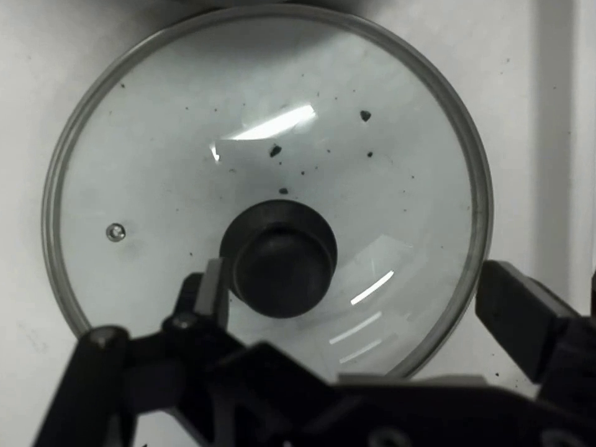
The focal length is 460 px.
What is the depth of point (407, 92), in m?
0.252
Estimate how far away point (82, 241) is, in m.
0.263
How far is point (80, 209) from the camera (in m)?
0.258
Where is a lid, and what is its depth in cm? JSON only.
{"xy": [274, 103], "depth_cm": 24.9}
